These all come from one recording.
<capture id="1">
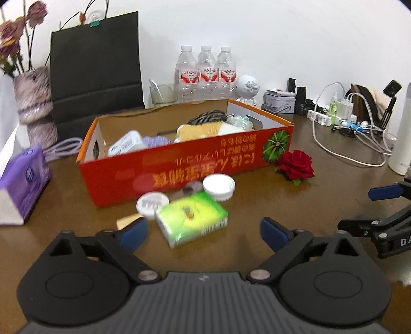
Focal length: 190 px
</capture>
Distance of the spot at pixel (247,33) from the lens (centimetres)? 53 cm
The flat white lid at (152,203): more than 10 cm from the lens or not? yes
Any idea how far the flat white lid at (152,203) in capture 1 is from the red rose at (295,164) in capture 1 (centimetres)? 21 cm
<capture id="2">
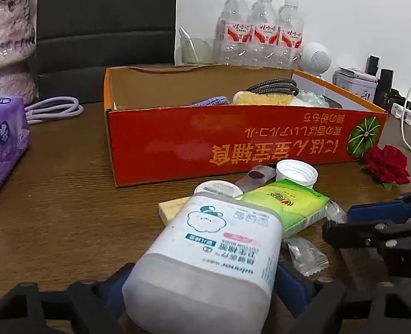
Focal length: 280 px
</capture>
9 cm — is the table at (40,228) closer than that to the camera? no
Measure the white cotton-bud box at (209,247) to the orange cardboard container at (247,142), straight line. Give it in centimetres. 15 cm
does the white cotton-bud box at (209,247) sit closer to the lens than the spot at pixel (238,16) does yes
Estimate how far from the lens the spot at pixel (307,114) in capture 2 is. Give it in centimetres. 26 cm
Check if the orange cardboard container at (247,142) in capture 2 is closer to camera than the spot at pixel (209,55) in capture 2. yes
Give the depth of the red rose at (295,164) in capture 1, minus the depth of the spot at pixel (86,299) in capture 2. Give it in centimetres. 19 cm
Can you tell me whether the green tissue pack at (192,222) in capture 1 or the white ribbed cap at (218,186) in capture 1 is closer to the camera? the green tissue pack
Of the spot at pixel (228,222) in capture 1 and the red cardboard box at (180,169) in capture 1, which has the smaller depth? the spot at pixel (228,222) in capture 1
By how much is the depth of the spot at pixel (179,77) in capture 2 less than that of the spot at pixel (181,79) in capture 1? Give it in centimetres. 8 cm
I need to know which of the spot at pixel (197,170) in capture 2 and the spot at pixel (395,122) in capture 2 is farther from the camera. the spot at pixel (395,122) in capture 2
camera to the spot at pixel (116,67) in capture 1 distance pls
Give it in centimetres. 39 cm
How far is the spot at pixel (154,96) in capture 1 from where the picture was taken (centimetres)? 52 cm
